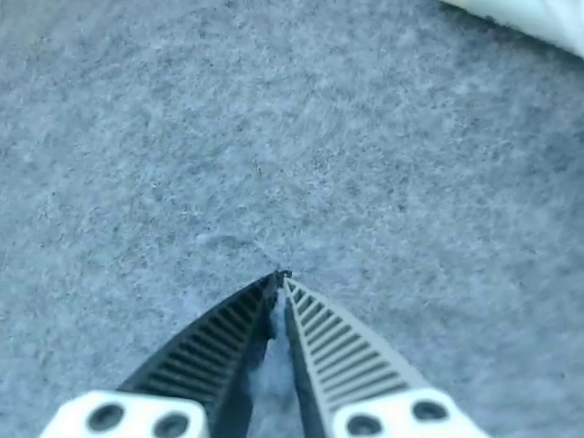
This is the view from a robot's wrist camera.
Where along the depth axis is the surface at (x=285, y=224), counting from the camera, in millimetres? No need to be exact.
158

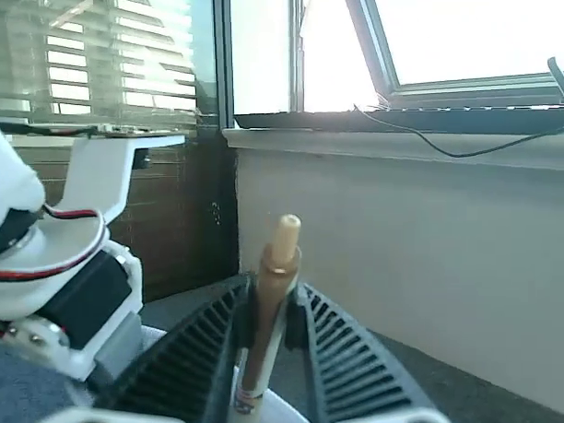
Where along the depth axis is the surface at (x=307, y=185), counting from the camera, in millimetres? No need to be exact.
619

